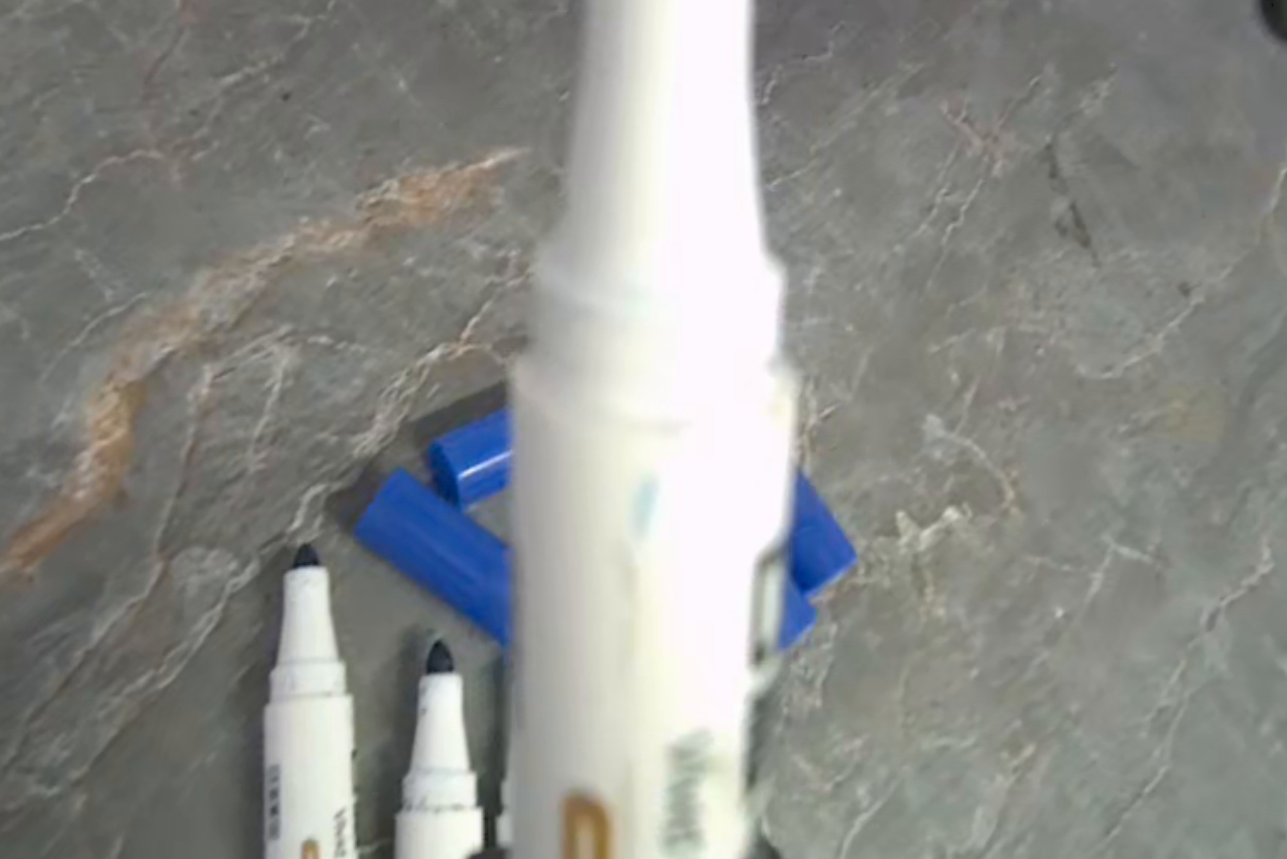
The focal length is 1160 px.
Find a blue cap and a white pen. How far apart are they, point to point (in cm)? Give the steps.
Blue cap: at (473, 455), depth ≈ 20.6 cm
White pen: at (654, 397), depth ≈ 4.9 cm
Offset in the image plane ≈ 3.5 cm
Depth offset = 20.6 − 4.9 = 15.7 cm
Straight-line distance = √(offset in the image plane² + depth offset²) = √(3.5² + 15.7²) = 16.1 cm
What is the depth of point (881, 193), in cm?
28.6
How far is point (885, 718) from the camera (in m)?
0.228
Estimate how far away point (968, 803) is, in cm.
22.8
